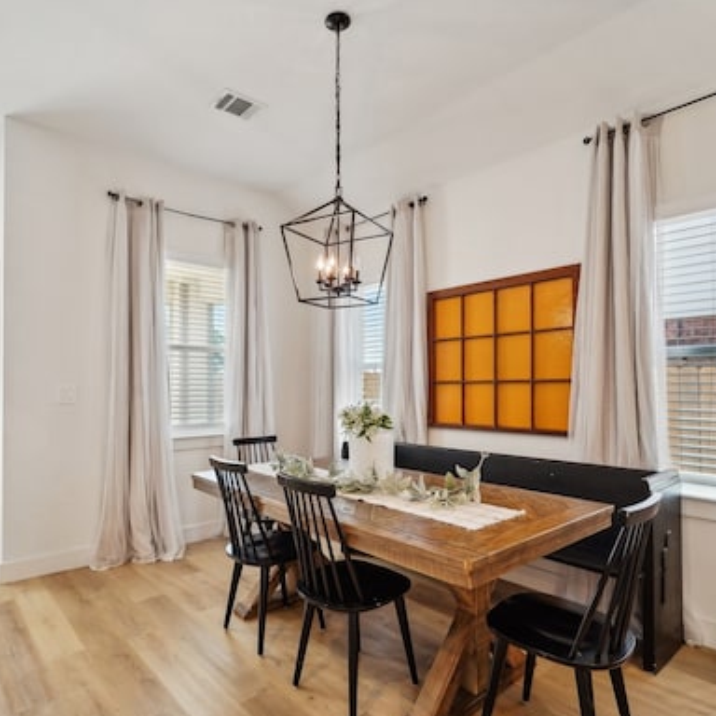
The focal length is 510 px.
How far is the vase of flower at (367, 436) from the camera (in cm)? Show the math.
Endpoints: (366, 401), (366, 481)
Physical size ≈ 39.7 cm
Apparent size = 481 − 401 = 80 px
Distance from the camera = focal length × physical size / apparent size = 510 × 39.7 / 80 = 253.1 cm
